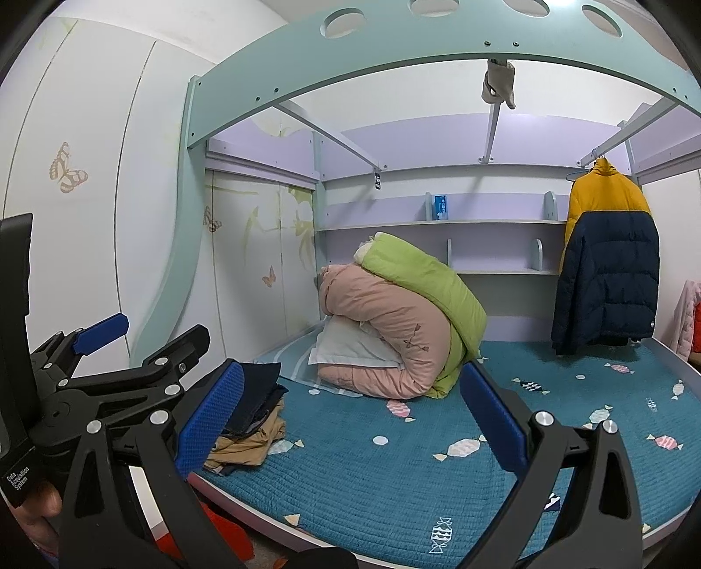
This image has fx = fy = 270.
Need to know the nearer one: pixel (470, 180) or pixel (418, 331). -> pixel (418, 331)
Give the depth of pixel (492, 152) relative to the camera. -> 111.1 cm
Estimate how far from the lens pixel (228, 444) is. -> 51.5 cm
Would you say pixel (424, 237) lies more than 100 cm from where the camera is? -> yes
